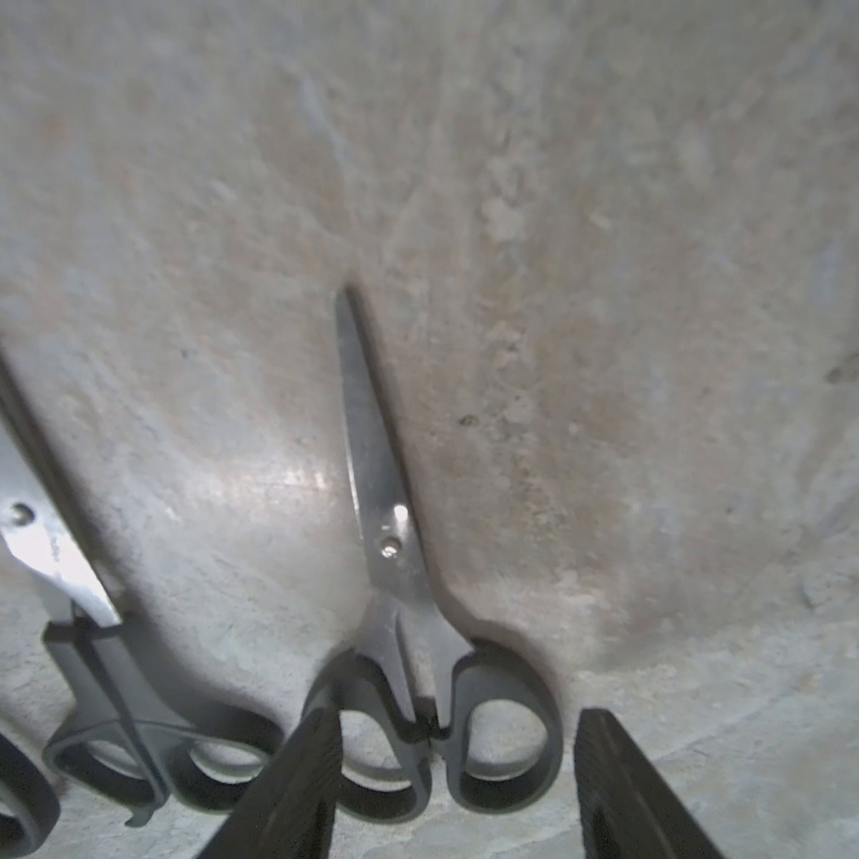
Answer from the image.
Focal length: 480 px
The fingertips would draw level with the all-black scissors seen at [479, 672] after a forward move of 1.0 centimeters.
